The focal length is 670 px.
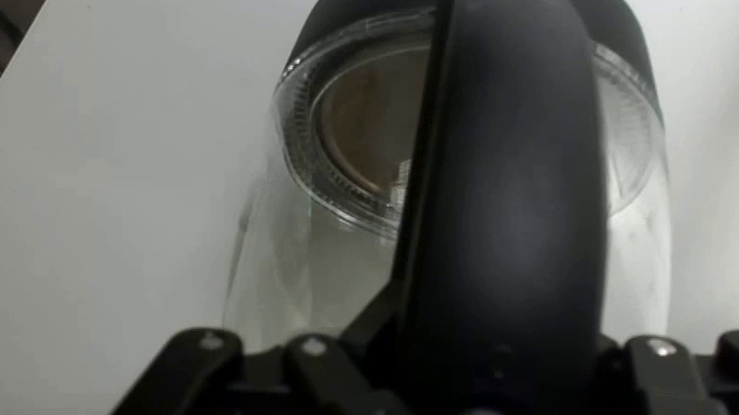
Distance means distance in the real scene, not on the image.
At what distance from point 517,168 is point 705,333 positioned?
34.5cm

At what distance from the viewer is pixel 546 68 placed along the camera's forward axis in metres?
0.129

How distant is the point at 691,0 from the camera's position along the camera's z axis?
0.327m

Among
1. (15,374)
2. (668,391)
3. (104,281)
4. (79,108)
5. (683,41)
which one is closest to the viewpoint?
(668,391)

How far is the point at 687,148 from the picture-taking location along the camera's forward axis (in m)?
0.359

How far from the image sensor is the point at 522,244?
0.119 metres

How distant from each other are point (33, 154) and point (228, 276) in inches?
5.60

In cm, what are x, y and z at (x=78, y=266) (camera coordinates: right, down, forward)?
(-19.7, 4.0, 44.1)

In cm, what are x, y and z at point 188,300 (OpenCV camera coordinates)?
(-12.2, 6.2, 44.3)

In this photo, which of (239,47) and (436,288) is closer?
(436,288)

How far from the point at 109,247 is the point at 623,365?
1.235 ft

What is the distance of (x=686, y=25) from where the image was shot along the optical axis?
1.092 ft

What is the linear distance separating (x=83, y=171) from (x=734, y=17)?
0.358 meters

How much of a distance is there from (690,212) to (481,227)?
0.298 m

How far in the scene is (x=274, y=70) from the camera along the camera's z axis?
1.192 feet

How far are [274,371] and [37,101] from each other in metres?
0.339

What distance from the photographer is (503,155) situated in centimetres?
12.2

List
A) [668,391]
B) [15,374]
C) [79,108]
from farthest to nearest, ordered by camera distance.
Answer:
[15,374] → [79,108] → [668,391]

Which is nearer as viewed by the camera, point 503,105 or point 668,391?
point 668,391

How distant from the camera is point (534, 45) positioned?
132 millimetres

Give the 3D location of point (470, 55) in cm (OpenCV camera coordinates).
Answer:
(1.9, -2.9, 13.1)

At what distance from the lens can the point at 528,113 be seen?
124 millimetres
